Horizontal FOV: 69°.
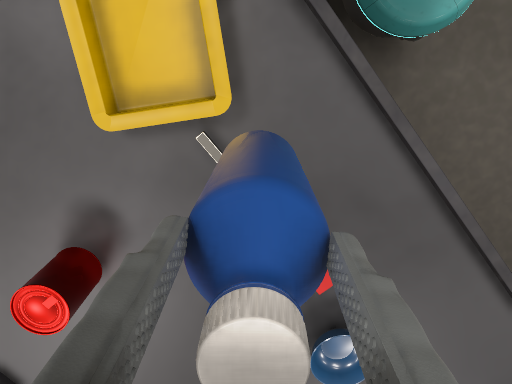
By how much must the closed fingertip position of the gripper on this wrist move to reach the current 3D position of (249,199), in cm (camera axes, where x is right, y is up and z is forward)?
(-0.4, 1.9, -1.5)

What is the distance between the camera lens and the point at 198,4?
556mm

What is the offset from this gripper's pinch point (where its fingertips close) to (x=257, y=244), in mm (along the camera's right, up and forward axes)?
(0, 3, -31)

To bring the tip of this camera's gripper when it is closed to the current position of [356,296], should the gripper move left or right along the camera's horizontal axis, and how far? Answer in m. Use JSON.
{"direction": "right", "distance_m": 0.032}

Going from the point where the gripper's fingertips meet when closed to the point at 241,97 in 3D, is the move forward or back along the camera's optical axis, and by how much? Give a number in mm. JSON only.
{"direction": "forward", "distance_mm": 436}

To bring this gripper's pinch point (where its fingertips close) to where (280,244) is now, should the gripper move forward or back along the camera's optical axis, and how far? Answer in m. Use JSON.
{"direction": "back", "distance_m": 0.029}

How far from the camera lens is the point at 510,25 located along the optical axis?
135.1cm

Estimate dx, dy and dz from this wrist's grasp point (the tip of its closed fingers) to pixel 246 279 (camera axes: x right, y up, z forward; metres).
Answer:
(-0.004, -0.007, -0.045)

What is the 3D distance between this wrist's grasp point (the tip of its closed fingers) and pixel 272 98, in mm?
471

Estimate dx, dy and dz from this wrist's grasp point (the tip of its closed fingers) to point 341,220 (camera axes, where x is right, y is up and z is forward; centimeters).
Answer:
(15.4, -3.0, 50.2)

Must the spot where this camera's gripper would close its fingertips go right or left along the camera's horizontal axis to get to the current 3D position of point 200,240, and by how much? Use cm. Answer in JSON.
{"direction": "left", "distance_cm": 2.4}

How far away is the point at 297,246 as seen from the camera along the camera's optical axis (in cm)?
14.3

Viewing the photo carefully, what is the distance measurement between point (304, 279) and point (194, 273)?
4.7cm

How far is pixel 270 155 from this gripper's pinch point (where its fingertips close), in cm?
6.4

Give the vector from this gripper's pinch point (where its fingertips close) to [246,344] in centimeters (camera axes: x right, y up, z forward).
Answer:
(-0.4, -1.9, -6.8)

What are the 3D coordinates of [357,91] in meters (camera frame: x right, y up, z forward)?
(0.165, 0.163, 0.600)

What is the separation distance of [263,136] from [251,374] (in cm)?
20.2

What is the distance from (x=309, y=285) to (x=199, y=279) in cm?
4.4

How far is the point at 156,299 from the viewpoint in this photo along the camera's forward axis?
11.4 cm

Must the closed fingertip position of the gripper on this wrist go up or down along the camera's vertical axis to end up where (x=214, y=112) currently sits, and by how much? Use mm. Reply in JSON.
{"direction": "up", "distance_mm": 143}
